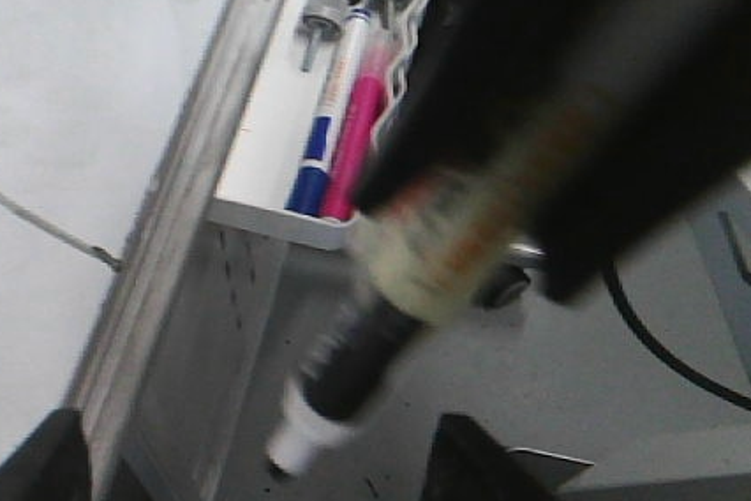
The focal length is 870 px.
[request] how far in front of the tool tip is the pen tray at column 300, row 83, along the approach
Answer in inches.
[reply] 14.5 in
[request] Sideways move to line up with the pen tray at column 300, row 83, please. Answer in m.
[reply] right 0.029 m
